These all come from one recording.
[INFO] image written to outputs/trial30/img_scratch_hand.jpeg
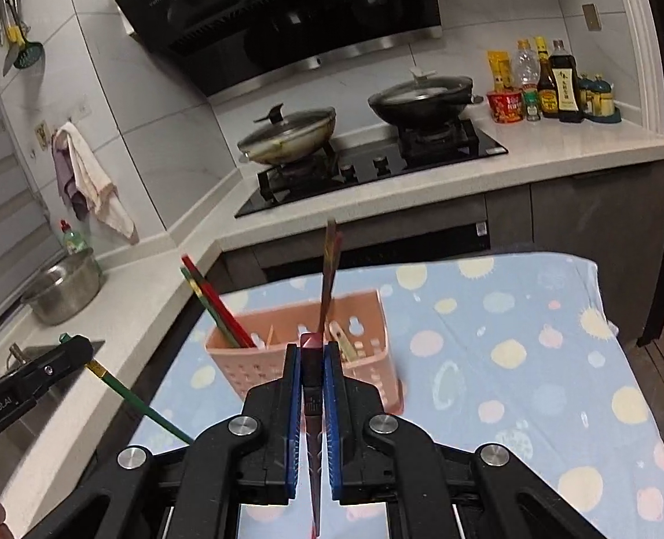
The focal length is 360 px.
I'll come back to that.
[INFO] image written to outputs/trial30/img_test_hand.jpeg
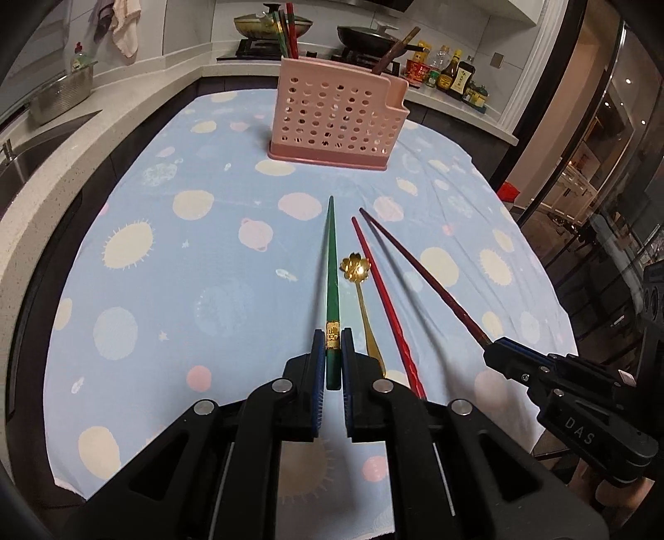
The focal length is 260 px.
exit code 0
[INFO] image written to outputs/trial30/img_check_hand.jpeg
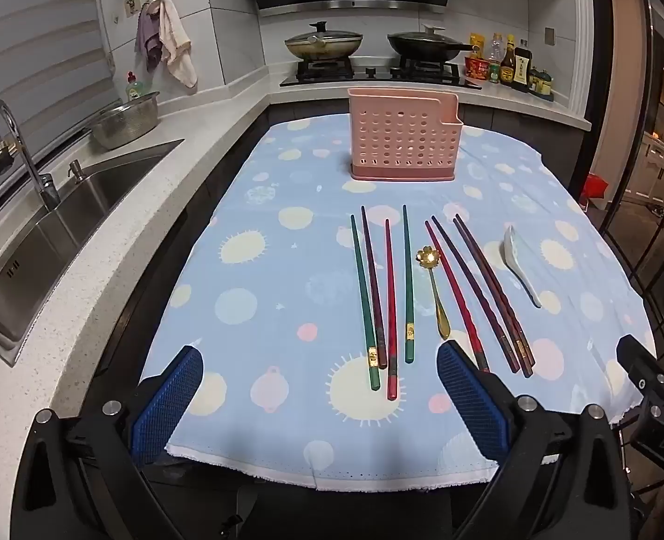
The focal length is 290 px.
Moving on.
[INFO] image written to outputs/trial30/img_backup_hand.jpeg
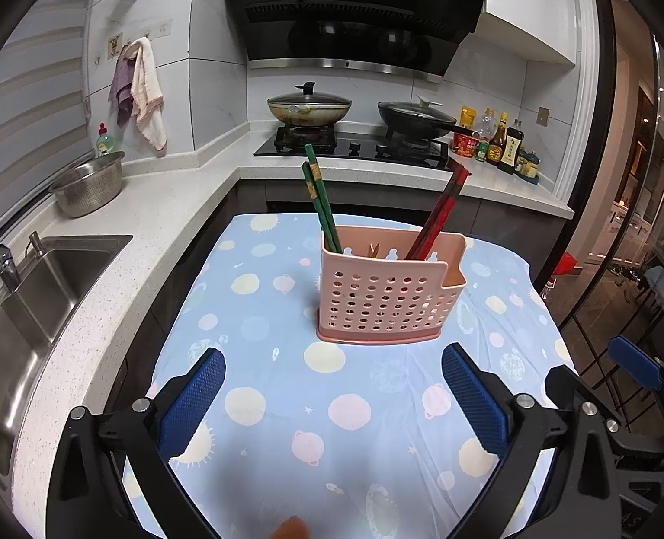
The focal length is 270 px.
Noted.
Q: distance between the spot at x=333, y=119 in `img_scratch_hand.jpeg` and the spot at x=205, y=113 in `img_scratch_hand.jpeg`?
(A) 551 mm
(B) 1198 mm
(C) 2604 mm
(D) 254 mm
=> A
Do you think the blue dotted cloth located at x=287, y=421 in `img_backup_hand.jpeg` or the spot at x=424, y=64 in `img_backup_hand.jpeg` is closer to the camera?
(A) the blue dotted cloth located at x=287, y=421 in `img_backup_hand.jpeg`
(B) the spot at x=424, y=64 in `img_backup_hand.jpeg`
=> A
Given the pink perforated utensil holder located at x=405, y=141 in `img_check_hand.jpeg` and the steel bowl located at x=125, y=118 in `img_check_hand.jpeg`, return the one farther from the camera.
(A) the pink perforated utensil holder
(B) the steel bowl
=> B
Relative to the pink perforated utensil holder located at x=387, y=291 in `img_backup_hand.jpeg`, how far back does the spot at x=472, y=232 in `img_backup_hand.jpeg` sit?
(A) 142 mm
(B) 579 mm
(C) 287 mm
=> B
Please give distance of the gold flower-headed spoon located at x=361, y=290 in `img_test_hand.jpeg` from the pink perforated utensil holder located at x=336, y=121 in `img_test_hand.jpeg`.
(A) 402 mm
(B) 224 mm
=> B
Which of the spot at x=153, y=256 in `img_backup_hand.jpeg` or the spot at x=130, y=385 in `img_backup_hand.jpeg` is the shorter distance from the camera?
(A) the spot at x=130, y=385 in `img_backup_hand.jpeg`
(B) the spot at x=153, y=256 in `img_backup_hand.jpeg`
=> A
